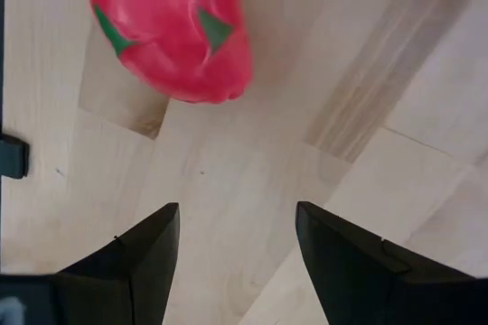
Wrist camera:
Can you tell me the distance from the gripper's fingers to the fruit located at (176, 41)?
approximately 6.3 cm
